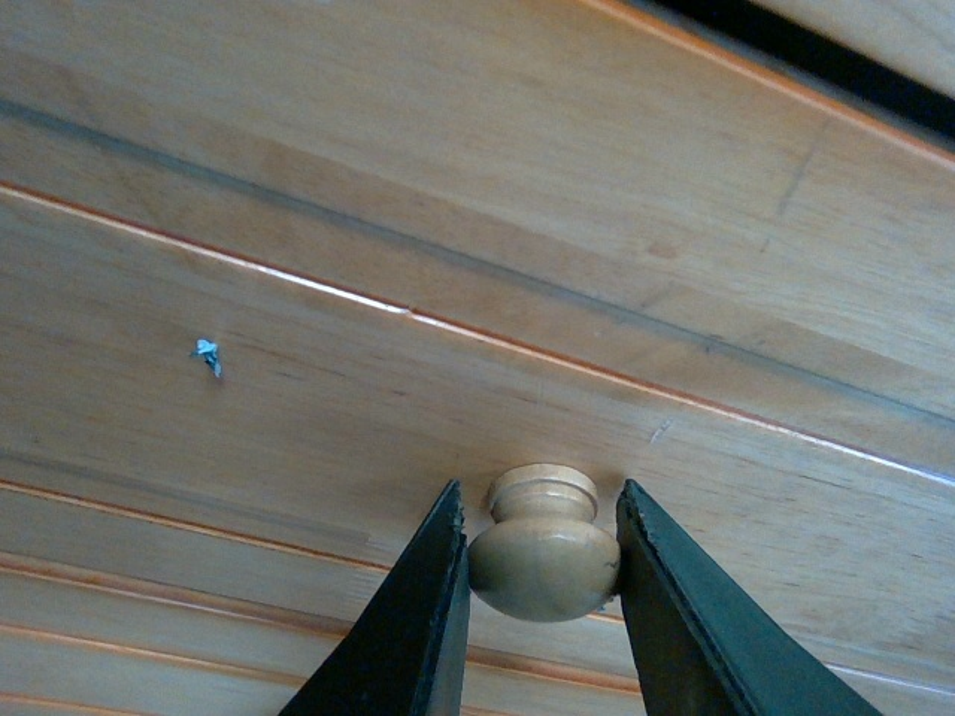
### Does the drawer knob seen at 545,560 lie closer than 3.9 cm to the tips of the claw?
yes

